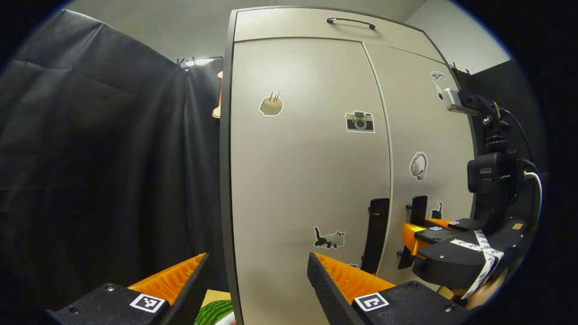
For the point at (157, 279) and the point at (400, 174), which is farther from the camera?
The point at (400, 174).
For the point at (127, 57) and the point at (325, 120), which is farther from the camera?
The point at (127, 57).
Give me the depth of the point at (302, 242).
The point at (302, 242) sits about 26.7 cm away.
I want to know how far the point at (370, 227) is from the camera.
About 23.6 cm from the camera.
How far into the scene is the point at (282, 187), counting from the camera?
27.0 cm from the camera.
